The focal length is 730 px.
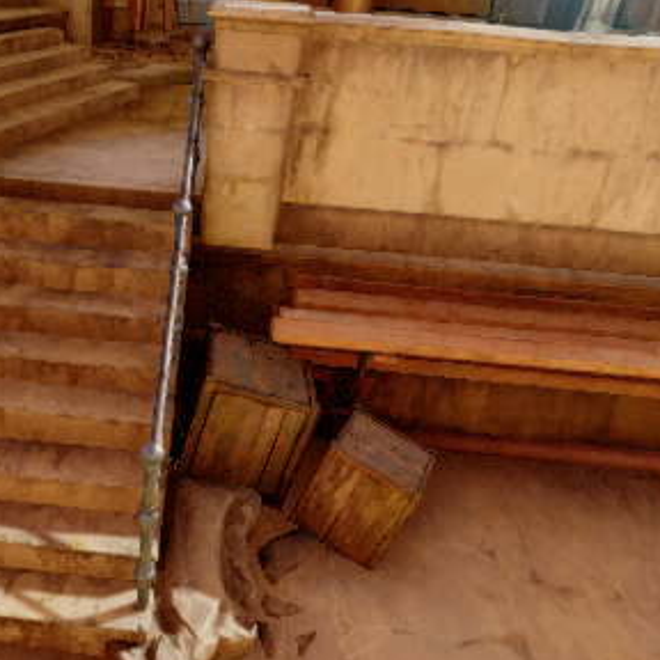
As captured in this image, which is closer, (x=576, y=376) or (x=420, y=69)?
(x=420, y=69)

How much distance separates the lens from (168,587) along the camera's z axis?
3.69 meters

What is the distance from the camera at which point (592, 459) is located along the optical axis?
231 inches

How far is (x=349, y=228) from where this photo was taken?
5026 mm

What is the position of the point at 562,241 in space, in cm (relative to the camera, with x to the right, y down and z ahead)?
(145, -59, 526)

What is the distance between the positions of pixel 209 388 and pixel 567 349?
2166 mm

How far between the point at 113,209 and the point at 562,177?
2.88 metres

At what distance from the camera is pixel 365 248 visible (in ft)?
16.8

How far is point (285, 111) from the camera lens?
450cm

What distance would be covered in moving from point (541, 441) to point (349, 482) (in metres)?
1.95

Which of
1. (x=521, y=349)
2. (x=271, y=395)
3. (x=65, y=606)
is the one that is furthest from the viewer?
(x=521, y=349)

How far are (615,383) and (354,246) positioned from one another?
1.90 meters

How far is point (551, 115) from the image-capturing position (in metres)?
4.84

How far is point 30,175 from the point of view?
4.65 meters

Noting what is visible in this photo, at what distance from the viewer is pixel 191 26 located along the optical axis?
915cm

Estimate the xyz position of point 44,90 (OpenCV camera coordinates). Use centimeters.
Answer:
(-247, -208, 591)

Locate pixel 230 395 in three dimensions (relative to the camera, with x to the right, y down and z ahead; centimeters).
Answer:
(-62, 38, 437)

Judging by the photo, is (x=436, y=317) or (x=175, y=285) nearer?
(x=175, y=285)

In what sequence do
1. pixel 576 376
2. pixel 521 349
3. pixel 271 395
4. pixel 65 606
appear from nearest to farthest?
pixel 65 606 → pixel 271 395 → pixel 521 349 → pixel 576 376

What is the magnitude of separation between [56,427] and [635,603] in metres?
3.79

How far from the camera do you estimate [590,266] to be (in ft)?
17.6

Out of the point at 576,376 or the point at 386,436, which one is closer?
the point at 386,436

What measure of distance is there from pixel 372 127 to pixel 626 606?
11.1 ft
